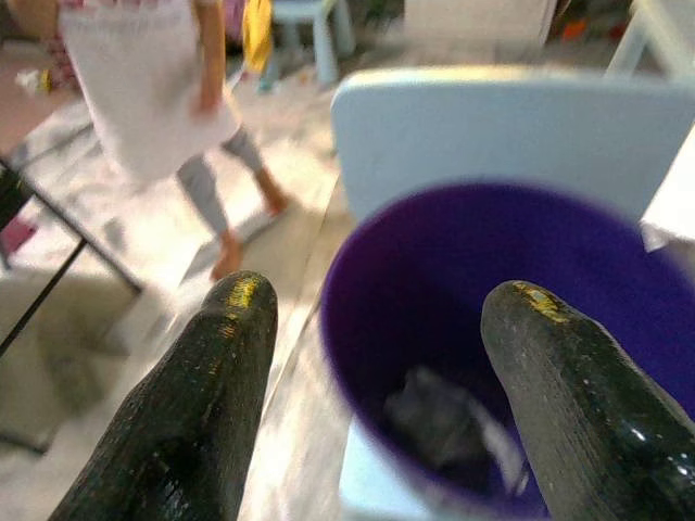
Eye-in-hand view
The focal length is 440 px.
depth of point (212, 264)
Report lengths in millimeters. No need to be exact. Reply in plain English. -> From where the picture was taken, point (212, 264) is about 1145mm away.
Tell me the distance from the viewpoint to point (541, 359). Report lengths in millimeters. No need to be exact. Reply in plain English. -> The depth of point (541, 359) is 75mm.
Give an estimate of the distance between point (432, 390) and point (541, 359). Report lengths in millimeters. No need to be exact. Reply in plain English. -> The Euclidean distance from point (432, 390) to point (541, 359) measures 515mm.
